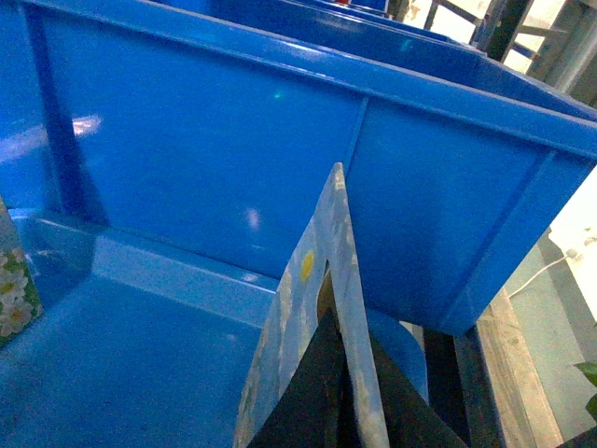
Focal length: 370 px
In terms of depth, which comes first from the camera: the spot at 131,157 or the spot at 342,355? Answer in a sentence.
Checking the spot at 131,157 against the spot at 342,355, the one with less depth is the spot at 342,355.
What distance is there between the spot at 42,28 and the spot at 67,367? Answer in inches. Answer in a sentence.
The spot at 67,367 lies at a distance from the spot at 42,28 of about 7.7 inches.
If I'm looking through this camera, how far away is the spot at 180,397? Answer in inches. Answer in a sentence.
The spot at 180,397 appears at a camera distance of 8.9 inches.
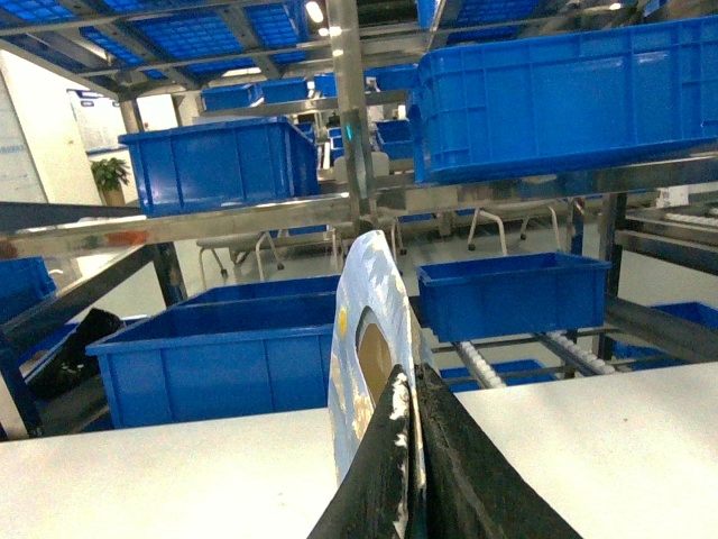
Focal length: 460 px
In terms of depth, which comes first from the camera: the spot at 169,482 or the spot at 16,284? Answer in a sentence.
Checking the spot at 169,482 against the spot at 16,284, the one with less depth is the spot at 169,482.
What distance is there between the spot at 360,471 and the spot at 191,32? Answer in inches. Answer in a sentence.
The spot at 191,32 lies at a distance from the spot at 360,471 of about 43.6 inches.
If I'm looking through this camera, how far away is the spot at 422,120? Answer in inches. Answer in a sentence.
The spot at 422,120 appears at a camera distance of 27.3 inches.
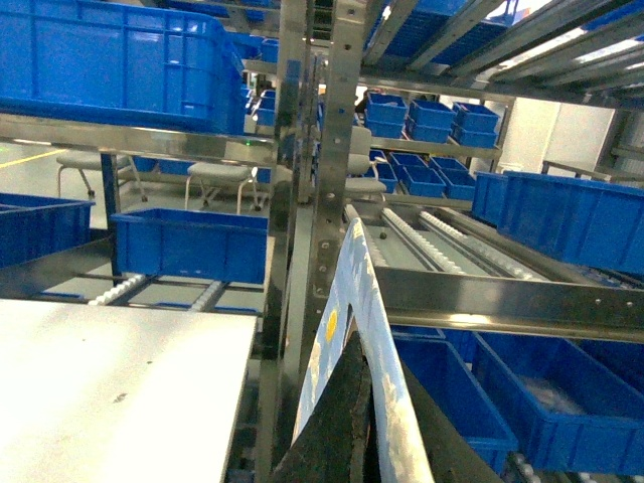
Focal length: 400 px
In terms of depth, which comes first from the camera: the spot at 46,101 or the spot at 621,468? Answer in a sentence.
Checking the spot at 46,101 against the spot at 621,468, the one with less depth is the spot at 46,101.
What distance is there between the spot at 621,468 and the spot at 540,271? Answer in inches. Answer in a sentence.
The spot at 540,271 lies at a distance from the spot at 621,468 of about 22.5 inches.
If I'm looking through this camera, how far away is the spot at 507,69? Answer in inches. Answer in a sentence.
The spot at 507,69 appears at a camera distance of 49.5 inches.
